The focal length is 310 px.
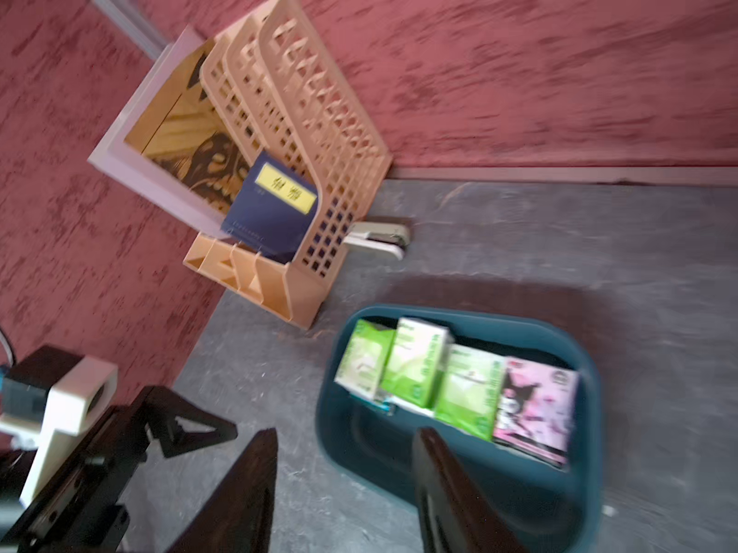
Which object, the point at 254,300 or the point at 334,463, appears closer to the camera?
the point at 334,463

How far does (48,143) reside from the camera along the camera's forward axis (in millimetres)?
445

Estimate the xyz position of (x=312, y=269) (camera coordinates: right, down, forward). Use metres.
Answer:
(-0.087, -0.010, 0.465)

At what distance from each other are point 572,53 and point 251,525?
0.395 m

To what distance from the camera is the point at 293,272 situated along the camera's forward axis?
1.422 feet

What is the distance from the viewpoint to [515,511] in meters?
0.281

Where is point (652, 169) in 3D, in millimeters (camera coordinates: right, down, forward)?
(299, -107, 358)

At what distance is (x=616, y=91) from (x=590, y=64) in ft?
0.124

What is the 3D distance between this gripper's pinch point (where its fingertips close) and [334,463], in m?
0.244

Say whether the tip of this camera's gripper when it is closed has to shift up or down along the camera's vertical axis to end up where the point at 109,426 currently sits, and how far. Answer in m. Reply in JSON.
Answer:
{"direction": "down", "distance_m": 0.060}

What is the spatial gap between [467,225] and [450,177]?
3.92 inches

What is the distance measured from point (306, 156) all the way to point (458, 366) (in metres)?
0.306

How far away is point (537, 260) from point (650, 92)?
16.5 centimetres

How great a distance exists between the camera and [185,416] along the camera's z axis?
25.4cm

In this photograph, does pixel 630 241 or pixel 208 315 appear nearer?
pixel 630 241

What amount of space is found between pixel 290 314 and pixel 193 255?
0.988ft

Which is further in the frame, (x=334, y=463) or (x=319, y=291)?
(x=319, y=291)

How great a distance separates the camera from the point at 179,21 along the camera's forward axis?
46.5 cm

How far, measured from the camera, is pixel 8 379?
151 mm

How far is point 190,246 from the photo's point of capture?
2.115 feet

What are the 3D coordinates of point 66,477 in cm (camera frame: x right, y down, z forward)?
(-20.6, 12.8, 19.5)

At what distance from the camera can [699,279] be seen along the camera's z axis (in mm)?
289

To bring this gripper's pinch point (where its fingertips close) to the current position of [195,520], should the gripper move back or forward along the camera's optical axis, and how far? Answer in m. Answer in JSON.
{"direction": "back", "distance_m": 0.035}

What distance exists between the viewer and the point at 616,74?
0.300m

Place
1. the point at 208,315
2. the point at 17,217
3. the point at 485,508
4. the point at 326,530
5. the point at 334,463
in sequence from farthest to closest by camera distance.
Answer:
the point at 208,315 > the point at 17,217 > the point at 326,530 > the point at 334,463 > the point at 485,508

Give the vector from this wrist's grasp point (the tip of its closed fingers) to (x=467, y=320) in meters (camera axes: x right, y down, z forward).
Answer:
(0.102, -0.009, 0.216)

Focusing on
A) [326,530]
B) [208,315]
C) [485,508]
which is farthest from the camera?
[208,315]
